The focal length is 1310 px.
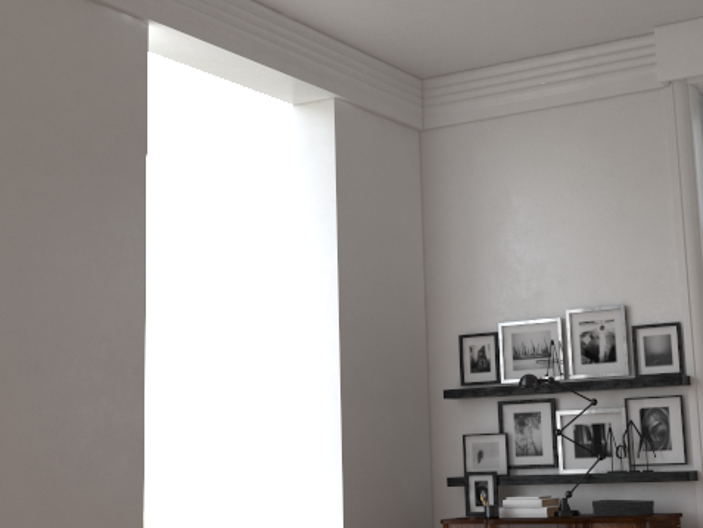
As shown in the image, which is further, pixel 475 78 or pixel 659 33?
pixel 475 78

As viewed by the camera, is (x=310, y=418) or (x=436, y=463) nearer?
(x=310, y=418)

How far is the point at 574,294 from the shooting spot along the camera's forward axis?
25.7 feet

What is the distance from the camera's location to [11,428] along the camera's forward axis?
5.39 metres

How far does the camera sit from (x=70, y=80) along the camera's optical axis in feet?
19.2

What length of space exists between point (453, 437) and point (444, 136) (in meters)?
1.92

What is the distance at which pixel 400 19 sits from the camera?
738 cm

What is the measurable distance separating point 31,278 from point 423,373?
3316 millimetres

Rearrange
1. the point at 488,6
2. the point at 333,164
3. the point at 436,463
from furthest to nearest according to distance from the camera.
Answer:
the point at 436,463 > the point at 333,164 > the point at 488,6

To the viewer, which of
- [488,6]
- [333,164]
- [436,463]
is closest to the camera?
[488,6]

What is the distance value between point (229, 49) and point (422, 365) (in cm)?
253

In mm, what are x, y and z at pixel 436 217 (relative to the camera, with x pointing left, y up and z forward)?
(-552, 301, 8407)

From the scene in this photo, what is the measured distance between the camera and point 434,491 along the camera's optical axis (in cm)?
820

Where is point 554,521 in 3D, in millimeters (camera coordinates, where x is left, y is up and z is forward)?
(-1081, -1361, 6990)

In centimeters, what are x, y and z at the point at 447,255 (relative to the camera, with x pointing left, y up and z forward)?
(-61, 5, 834)

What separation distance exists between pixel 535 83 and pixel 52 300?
3668 mm

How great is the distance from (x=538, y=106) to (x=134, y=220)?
301 centimetres

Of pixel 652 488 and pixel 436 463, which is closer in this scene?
pixel 652 488

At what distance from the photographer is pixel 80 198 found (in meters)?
5.84

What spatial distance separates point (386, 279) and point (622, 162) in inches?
62.6

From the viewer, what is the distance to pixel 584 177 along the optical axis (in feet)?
25.8

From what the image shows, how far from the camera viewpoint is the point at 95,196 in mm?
5920

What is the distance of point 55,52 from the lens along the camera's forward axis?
5.79 meters
